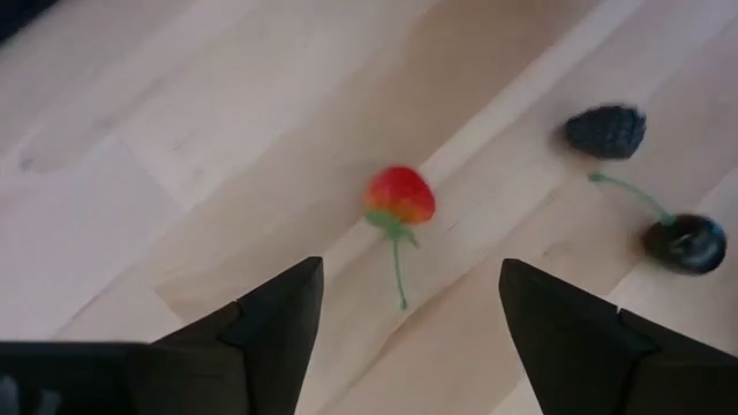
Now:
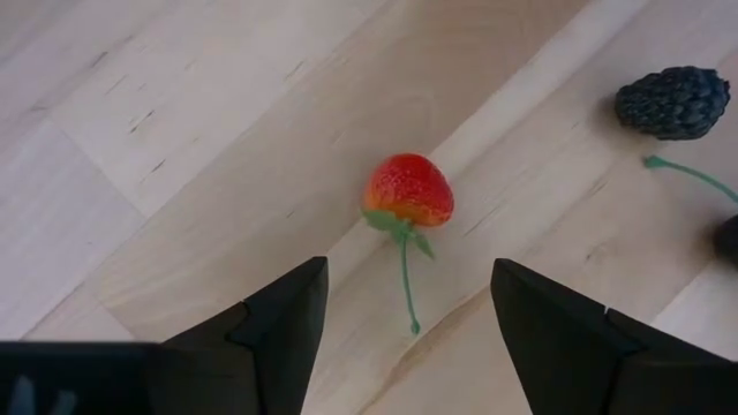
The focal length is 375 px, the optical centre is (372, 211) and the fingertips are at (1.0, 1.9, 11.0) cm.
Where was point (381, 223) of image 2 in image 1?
[377, 221]
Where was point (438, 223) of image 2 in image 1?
[425, 220]
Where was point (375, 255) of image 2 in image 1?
[371, 248]
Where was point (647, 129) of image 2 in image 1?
[590, 151]
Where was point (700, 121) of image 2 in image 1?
[625, 146]
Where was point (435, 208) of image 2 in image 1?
[422, 208]
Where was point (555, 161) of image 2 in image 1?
[518, 175]
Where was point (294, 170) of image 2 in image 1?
[307, 179]
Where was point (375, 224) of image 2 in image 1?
[372, 222]
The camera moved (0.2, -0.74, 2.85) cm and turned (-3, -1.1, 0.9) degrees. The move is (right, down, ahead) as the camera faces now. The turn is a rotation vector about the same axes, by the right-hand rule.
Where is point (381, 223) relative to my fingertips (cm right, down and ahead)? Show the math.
Same point in image 1: (377, 221)
Lens distortion: small
With the camera's turn undone = (377, 221) rotated by (3, 1.1, -0.9) degrees = (384, 201)
Disparity in y = 201 - 223 = -22 px
Pixels from centre = 201 - 211 = -10 px
Depth = (focal length · move down - pixels from centre · move ahead) / disparity = (375 · (-0.74) - (-10) · 2.85) / (-22) = (-277.5 - (-28.5)) / (-22) = -249 / (-22) = 11.3 cm
Right of the camera = (x - centre x) · depth / focal length = (381 - 372) · 11.3 / 375 = 0.3 cm
Down from the camera = (y - centre y) · depth / focal length = (223 - 211) · 11.3 / 375 = 0.4 cm
From the fingertips = (right, down, depth) - fingertips = (0.3, 0.4, 11.3) - (1.0, 1.9, 11.0) = (-0.7, -1.5, 0.3) cm
Would closing now pinch that exact spot? maybe
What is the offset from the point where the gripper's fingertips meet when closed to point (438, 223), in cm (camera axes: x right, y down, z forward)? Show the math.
Same point in image 1: (425, 220)
Lens distortion: small
With the camera's turn undone = (425, 220) rotated by (3, 1.1, -0.9) degrees = (432, 199)
Disparity in y = 199 - 223 = -24 px
Pixels from centre = 199 - 211 = -12 px
Depth = (focal length · move down - pixels from centre · move ahead) / disparity = (375 · (-0.74) - (-12) · 2.85) / (-24) = (-277.5 - (-34.2)) / (-24) = -243.3 / (-24) = 10.1 cm
Right of the camera = (x - centre x) · depth / focal length = (438 - 372) · 10.1 / 375 = 1.8 cm
Down from the camera = (y - centre y) · depth / focal length = (223 - 211) · 10.1 / 375 = 0.3 cm
From the fingertips = (right, down, depth) - fingertips = (1.8, 0.3, 10.1) - (1.0, 1.9, 11.0) = (0.8, -1.6, -0.9) cm
Would closing now pinch that exact spot? maybe
